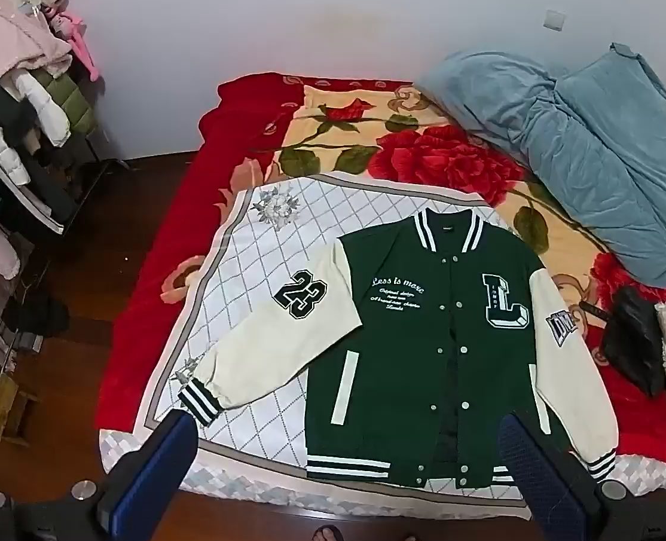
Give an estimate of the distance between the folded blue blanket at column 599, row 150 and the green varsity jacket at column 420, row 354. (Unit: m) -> Roughly 0.77 meters.
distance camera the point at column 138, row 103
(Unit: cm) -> Roughly 146 centimeters.
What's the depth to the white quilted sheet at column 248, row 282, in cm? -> Roughly 80 centimeters.
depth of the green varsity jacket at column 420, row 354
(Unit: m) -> Roughly 0.66 meters.
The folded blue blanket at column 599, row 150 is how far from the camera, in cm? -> Roughly 78 centimeters.
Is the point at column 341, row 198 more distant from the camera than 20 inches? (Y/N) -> Y.
